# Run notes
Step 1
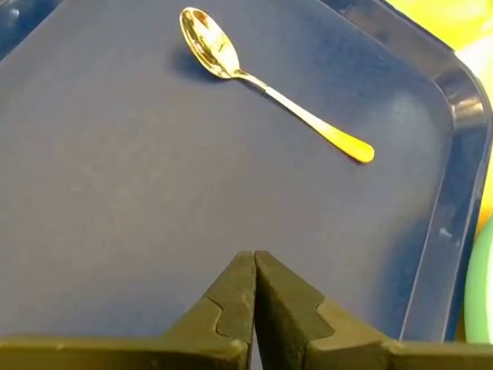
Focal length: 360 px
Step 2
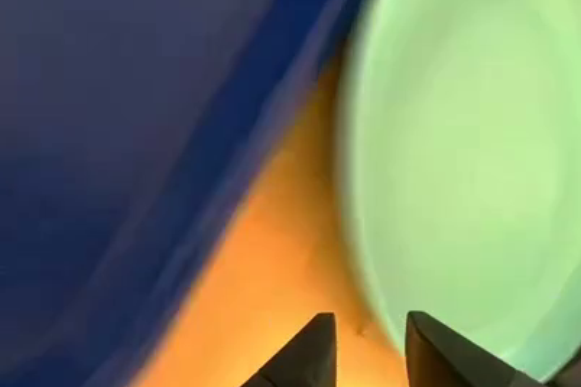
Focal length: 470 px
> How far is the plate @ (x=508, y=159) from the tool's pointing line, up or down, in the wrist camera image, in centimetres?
1.3 centimeters up
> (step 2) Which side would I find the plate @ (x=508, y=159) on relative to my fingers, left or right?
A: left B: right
B
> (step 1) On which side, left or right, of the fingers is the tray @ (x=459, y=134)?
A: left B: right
B
